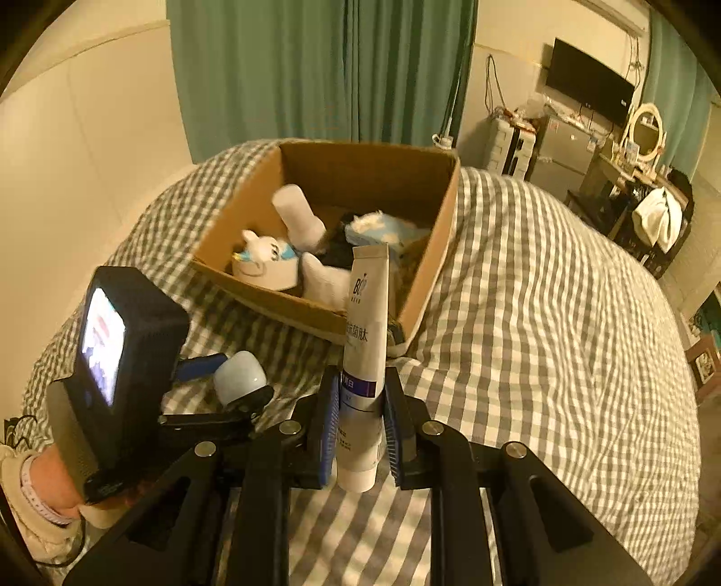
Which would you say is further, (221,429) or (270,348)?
(270,348)

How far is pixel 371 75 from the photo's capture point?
1.562 meters

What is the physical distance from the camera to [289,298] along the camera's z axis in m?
0.195

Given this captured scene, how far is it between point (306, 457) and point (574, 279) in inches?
14.56

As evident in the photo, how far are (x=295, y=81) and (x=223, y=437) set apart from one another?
5.324 feet

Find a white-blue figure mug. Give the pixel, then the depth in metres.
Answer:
(268,263), 0.264 metres

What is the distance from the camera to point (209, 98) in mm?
710

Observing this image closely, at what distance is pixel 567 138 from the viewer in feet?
3.709

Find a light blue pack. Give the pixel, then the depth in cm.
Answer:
(382, 228), 25.9 cm

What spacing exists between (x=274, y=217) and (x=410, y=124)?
78.86 inches

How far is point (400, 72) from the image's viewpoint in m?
1.489

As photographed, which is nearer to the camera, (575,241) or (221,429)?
(221,429)

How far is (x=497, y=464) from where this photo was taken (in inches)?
2.44

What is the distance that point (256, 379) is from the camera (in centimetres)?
21.5

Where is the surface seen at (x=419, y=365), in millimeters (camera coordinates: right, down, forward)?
(49, 52, 222)

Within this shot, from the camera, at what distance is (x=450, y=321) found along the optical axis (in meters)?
0.245

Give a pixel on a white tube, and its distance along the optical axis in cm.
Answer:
[365,360], 10.4 cm

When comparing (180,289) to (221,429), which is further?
(180,289)

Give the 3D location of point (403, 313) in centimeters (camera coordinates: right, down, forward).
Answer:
(2.9, 0.7, 19.0)

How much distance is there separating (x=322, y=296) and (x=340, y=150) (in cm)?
16.4
